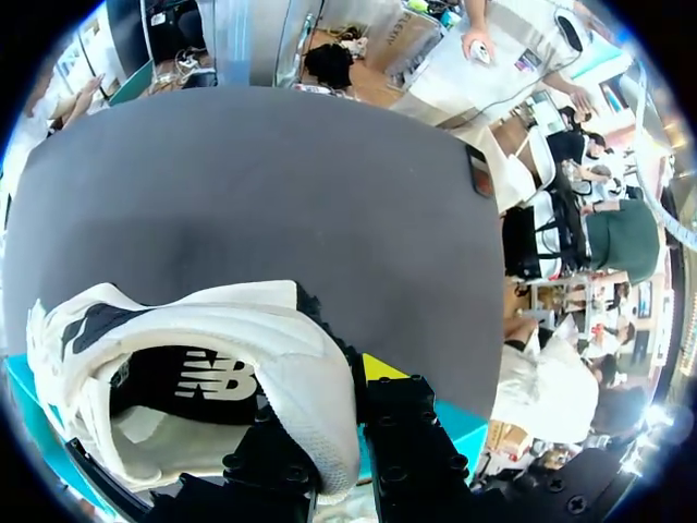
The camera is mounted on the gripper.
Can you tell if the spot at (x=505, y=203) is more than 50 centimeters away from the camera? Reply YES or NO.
YES.
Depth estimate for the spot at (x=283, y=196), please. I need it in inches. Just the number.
13.8
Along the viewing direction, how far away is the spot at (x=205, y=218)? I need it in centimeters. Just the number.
30.5
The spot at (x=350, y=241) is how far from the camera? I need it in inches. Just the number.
14.9
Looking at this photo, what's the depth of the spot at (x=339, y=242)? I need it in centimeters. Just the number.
37.2
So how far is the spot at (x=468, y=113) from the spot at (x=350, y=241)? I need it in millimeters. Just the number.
767
